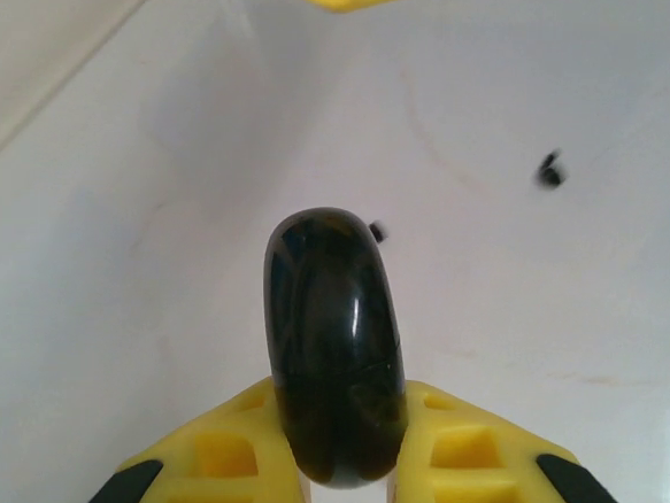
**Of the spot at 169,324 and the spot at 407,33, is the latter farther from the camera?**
yes

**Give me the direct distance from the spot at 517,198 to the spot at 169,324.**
roughly 276 mm

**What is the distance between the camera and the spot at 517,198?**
roughly 335 mm

